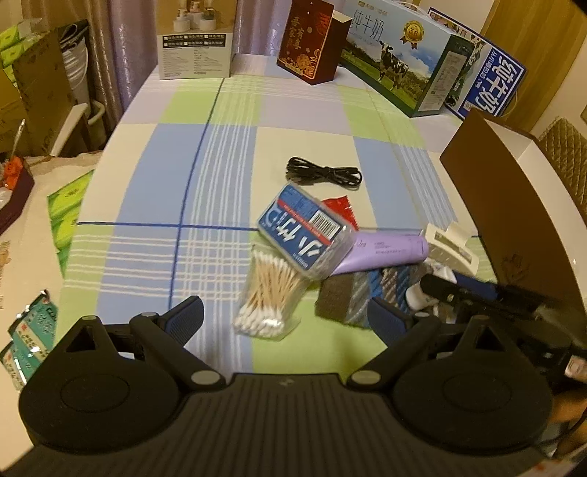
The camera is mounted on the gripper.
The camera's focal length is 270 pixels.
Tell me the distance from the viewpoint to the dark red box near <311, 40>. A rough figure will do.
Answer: Roughly 39 cm
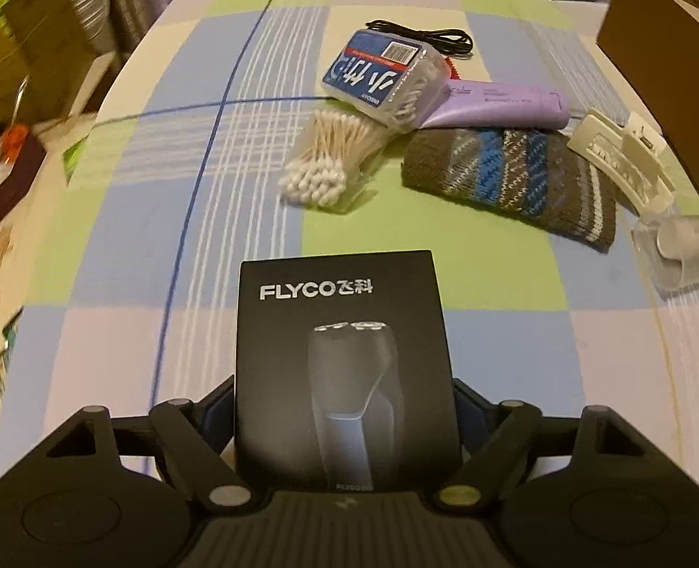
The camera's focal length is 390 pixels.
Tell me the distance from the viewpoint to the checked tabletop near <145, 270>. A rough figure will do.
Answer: Roughly 21 cm
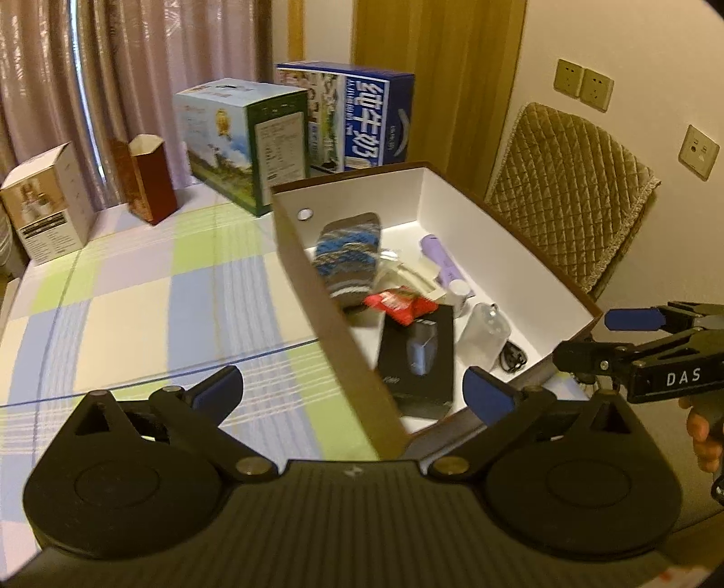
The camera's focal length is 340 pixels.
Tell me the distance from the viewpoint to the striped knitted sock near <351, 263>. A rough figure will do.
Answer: Roughly 38 cm
